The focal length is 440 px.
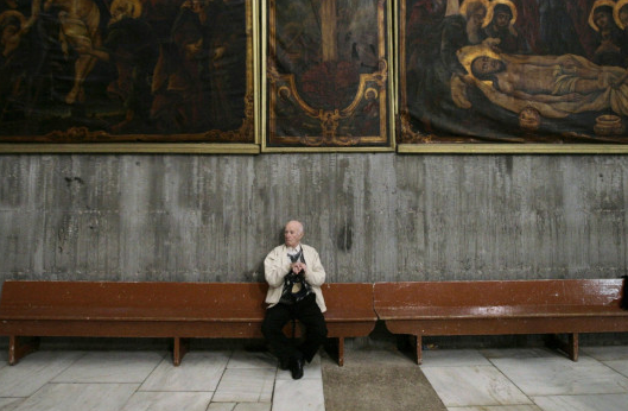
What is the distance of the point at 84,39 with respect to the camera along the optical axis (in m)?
5.11

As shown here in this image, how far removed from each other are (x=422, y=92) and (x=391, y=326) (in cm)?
265

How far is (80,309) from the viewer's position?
4.89 meters

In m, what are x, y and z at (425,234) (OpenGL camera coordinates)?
(1.32, -0.33, -5.21)

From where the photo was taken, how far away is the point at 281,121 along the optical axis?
201 inches

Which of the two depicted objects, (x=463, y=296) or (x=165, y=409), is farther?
(x=463, y=296)

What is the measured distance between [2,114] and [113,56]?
147 centimetres

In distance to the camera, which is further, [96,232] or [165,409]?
[96,232]

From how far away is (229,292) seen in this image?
499 centimetres

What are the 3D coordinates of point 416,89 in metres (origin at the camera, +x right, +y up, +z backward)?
(1.20, 1.37, -5.09)

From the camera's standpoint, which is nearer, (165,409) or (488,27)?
(165,409)

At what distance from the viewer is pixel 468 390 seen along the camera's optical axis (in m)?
4.03

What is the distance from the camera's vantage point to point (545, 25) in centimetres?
507

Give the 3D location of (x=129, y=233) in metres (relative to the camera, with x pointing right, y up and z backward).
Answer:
(-2.15, -0.32, -5.21)

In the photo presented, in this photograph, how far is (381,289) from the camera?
4.99m

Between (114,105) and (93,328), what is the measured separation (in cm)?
249

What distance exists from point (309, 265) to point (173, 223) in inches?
69.8

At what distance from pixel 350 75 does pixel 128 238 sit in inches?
127

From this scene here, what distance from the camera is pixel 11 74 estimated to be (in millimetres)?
5137

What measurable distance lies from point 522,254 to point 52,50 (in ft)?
19.8

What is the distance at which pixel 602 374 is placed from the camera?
171 inches
